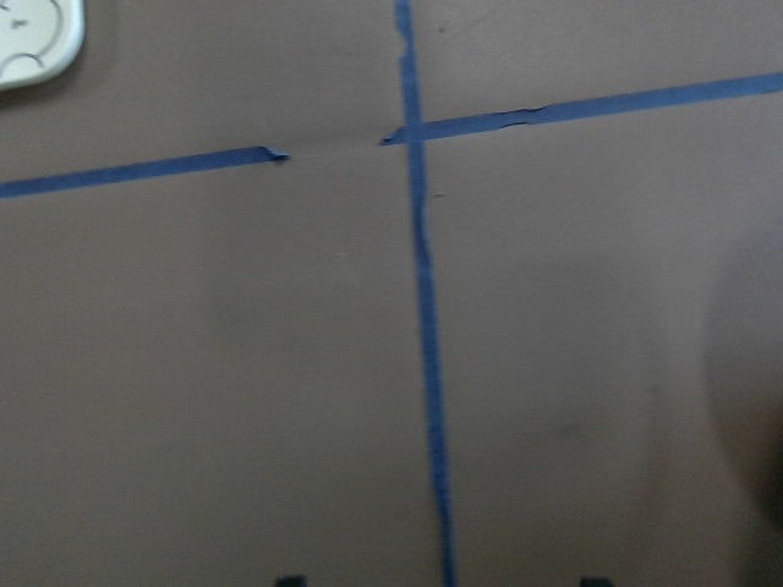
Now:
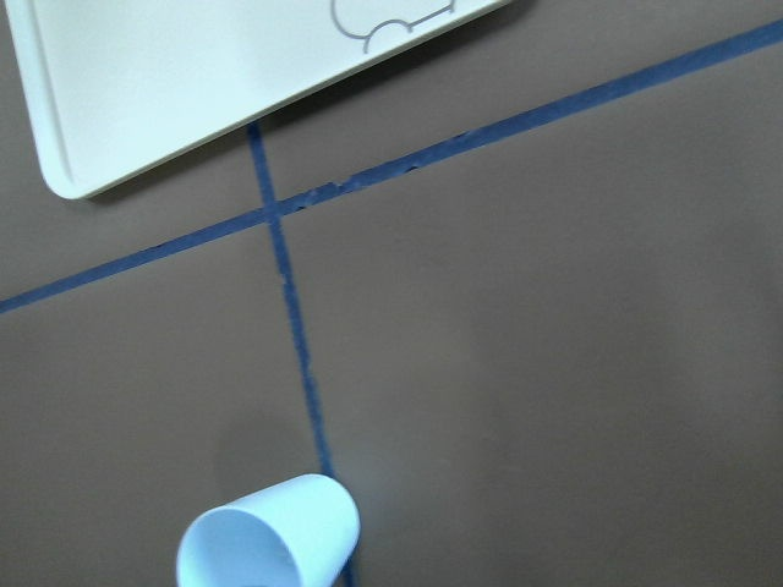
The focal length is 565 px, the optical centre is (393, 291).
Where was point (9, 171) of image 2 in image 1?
out of view
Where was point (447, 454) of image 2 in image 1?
out of view
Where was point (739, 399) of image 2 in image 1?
[153, 452]
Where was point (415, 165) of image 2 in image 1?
out of view
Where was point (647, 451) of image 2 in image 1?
[79, 491]
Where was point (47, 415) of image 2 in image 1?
out of view
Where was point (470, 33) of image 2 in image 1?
[11, 97]
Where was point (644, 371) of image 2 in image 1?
[88, 419]
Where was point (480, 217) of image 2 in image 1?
out of view
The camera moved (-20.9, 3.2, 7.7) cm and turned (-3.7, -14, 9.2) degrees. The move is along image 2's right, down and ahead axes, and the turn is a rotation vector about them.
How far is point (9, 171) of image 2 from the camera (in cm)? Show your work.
Match in image 1: out of view, so can't triangulate
Estimated depth: about 45.4 cm
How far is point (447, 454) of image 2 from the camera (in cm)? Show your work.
Match in image 1: out of view, so can't triangulate
Estimated depth: about 32.9 cm
